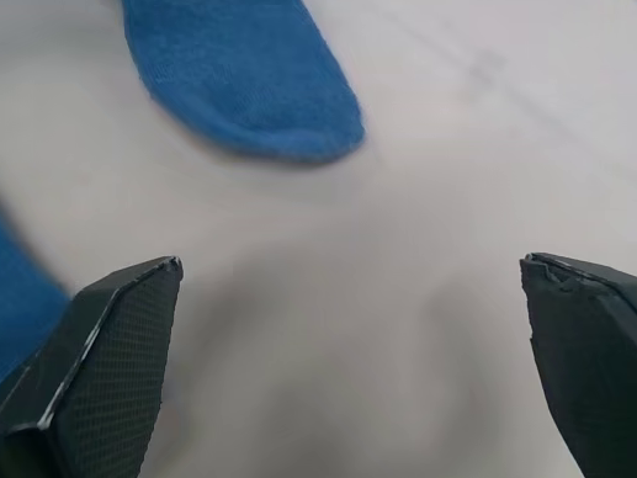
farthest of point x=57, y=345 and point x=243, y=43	Point x=243, y=43.
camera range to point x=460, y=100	20.6 cm.
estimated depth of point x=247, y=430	10.5 cm.
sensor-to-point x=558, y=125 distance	21.3 cm.
